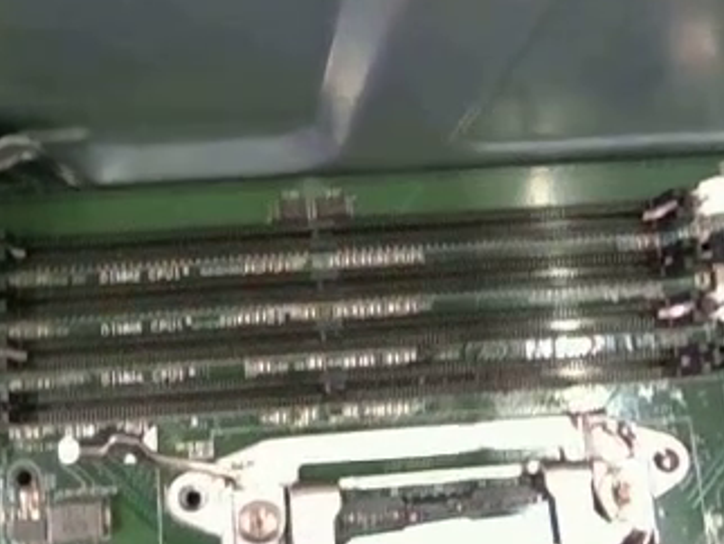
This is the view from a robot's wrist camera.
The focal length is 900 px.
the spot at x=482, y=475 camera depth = 17.6 cm.
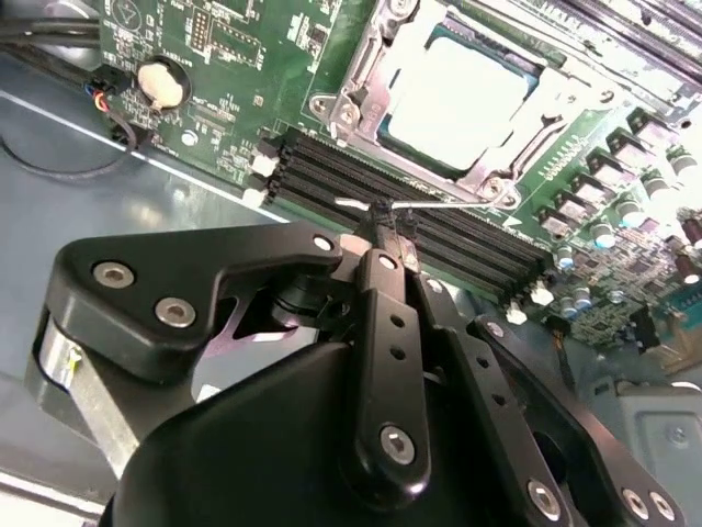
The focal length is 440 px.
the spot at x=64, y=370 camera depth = 7.2 cm.
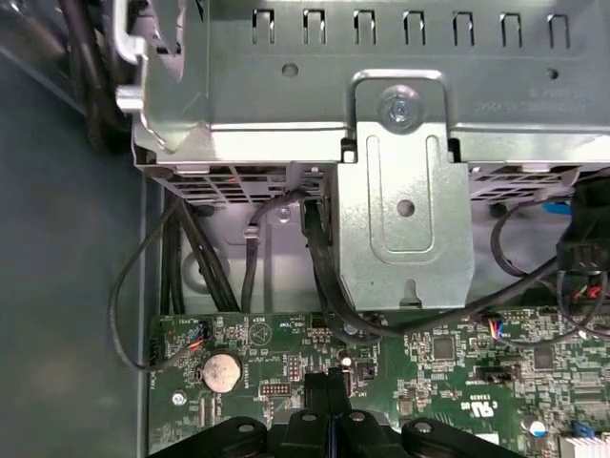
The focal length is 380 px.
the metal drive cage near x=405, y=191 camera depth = 13.5 cm.
